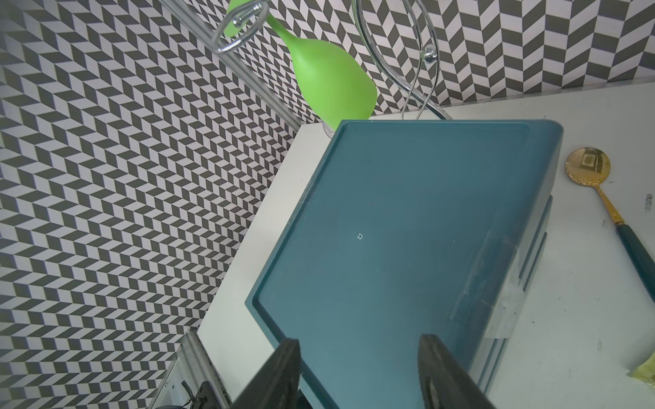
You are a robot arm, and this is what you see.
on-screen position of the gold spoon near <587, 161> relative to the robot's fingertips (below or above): above
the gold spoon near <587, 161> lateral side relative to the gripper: right
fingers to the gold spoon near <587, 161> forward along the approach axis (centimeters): 22.7
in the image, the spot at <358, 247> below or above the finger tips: above
